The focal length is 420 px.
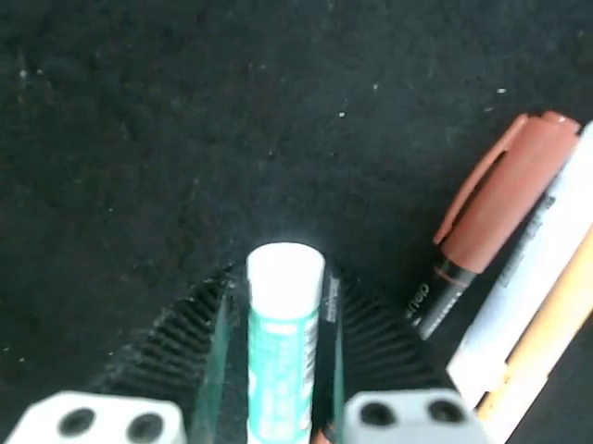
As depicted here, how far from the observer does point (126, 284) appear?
0.413ft

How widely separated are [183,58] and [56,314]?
3.54 inches

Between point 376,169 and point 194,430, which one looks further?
point 376,169

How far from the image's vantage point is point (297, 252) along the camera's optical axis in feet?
0.383

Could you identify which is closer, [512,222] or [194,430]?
[194,430]

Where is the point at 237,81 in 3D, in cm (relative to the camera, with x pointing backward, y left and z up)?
(-9.9, 1.3, 3.2)

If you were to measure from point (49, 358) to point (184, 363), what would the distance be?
0.252 feet

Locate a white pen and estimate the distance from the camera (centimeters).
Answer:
(532, 268), 11.1 centimeters

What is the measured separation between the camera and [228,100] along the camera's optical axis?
101 millimetres

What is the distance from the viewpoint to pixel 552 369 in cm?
13.2

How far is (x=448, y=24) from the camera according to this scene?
0.092 meters

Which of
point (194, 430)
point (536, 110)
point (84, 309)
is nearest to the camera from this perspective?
point (194, 430)

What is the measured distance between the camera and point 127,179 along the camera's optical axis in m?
0.111

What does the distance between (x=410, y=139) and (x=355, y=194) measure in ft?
0.063

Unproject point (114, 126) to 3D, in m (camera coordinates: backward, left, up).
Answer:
(-0.105, 0.044, 0.023)

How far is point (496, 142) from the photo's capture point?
102 millimetres

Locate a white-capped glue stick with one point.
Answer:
[284, 314]

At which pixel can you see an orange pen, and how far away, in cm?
(547, 342), 12.2 cm

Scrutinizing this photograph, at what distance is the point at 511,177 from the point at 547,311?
44 mm

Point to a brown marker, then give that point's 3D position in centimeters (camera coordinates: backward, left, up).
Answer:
(495, 208), at (-10.2, -4.9, 0.2)

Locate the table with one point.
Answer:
[140,112]

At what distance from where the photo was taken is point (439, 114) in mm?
100
